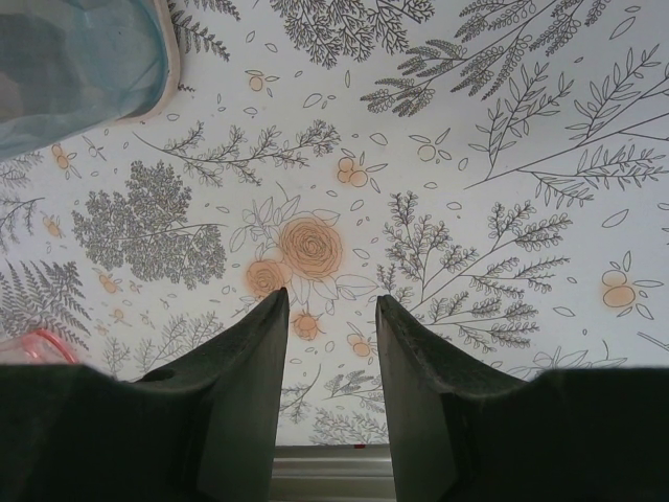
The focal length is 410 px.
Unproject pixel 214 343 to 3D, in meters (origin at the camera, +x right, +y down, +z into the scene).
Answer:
(-0.029, 0.022, 0.096)

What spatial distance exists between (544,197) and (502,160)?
0.025 metres

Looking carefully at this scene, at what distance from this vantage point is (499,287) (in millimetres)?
210

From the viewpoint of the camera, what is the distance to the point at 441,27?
0.173 metres

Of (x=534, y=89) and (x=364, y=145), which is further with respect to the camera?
(x=364, y=145)

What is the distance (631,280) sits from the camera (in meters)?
0.187

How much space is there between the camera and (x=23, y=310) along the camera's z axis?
1.208ft

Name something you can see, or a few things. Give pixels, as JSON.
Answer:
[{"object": "blue glass", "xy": [73, 63]}]

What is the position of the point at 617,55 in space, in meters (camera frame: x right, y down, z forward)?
(0.108, -0.075, 0.157)

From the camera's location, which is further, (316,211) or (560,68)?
(316,211)

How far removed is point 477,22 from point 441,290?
12.7 centimetres

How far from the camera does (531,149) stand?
0.590 ft

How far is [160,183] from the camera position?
0.257m

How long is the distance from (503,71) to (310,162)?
100 mm

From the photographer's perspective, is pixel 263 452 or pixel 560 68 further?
pixel 560 68

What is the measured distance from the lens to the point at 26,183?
0.300m

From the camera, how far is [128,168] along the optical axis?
0.262 meters

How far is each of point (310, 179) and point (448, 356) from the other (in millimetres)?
151
